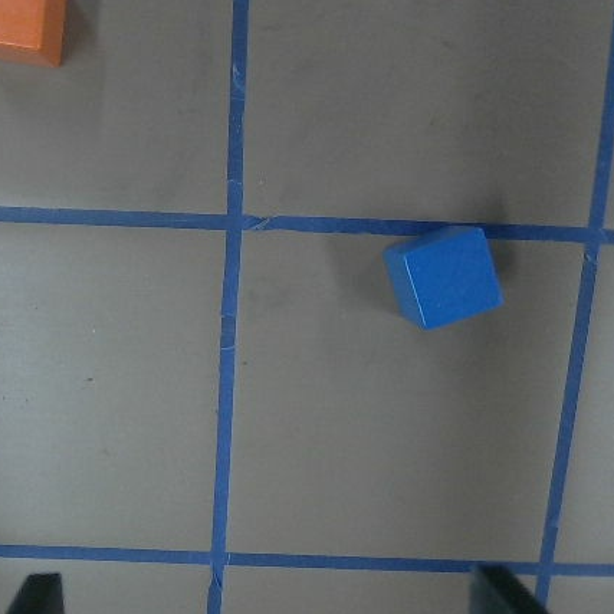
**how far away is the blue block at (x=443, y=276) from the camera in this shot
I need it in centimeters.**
39.3 cm.

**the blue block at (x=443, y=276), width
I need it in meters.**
0.063 m.

